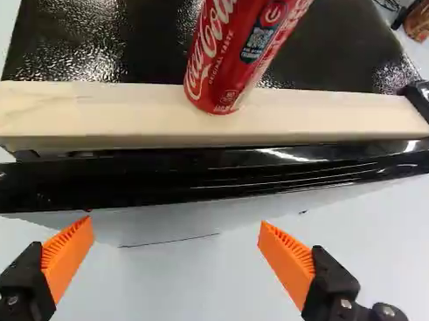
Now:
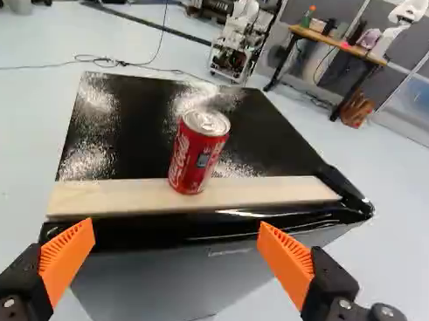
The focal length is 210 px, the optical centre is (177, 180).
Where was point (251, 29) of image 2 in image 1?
out of view
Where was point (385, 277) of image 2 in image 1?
[398, 215]
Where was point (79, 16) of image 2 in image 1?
out of view
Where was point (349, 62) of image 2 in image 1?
out of view
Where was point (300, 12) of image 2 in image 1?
out of view
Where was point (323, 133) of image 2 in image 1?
hidden
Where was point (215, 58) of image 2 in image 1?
out of view
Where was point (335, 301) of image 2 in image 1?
on the gripper
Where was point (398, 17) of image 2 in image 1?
out of view
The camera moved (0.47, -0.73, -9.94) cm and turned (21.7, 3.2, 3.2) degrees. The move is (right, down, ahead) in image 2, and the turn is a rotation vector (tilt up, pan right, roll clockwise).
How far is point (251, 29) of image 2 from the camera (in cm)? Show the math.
Same point in image 1: out of view, so can't triangulate
Depth: about 244.1 cm
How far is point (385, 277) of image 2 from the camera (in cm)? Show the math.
Same point in image 1: (398, 215)
Lens distortion: too large to triangulate
Depth: about 120.9 cm
